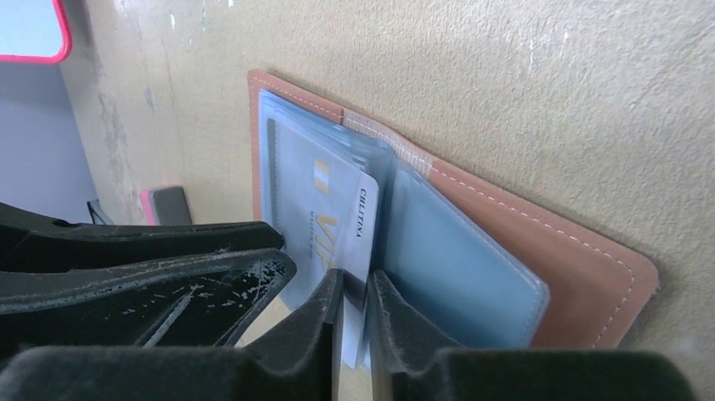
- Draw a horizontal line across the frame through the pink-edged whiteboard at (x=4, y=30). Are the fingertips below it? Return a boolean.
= true
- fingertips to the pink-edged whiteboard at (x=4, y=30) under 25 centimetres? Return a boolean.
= false
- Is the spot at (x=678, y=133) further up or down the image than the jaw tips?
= up
